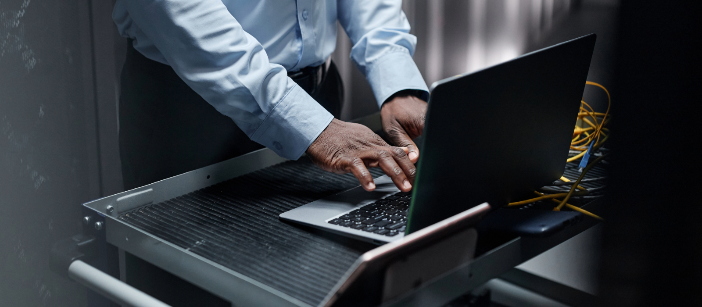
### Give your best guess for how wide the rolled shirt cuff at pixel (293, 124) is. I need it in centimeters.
10.6

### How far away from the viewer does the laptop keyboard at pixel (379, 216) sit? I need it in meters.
0.963

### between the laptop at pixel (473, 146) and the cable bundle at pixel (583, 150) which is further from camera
cable bundle

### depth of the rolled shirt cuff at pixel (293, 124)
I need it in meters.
1.108

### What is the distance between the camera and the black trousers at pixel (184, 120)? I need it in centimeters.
128.4

